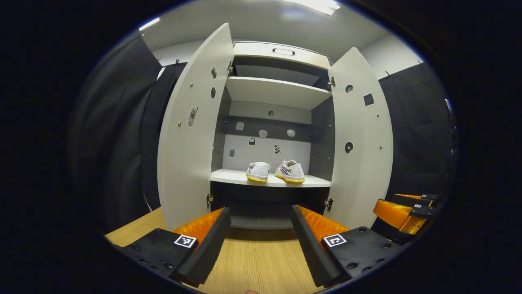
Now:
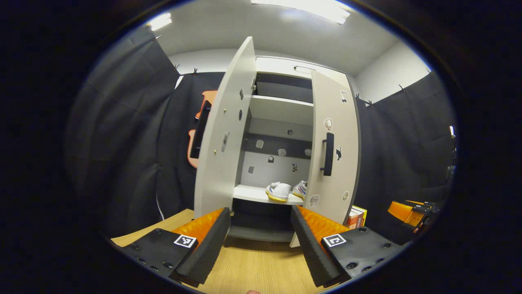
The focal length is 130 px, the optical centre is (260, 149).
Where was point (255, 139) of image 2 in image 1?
[235, 122]
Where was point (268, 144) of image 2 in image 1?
[249, 126]
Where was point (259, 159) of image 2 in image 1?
[240, 141]
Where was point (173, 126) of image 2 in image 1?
[155, 116]
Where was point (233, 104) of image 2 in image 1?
[202, 80]
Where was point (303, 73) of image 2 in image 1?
[282, 54]
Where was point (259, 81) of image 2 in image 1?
[238, 64]
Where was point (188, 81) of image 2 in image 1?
[170, 71]
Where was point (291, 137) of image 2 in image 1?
[272, 118]
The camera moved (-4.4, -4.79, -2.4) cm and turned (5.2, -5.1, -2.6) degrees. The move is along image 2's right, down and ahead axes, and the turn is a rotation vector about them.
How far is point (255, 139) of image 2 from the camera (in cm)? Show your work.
Match in image 1: (235, 122)
Lens distortion: small
Without the rotation = (235, 122) rotated by (-5.2, 5.1, 2.6) degrees = (248, 134)
Parallax in x = 248 - 255 = -7 px, too small to triangulate
Depth: about 74.5 cm
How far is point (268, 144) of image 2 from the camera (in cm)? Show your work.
Match in image 1: (249, 126)
Lens distortion: small
Without the rotation = (249, 126) rotated by (-5.2, 5.1, 2.6) degrees = (261, 138)
Parallax in x = 261 - 268 = -7 px, too small to triangulate
Depth: about 74.7 cm
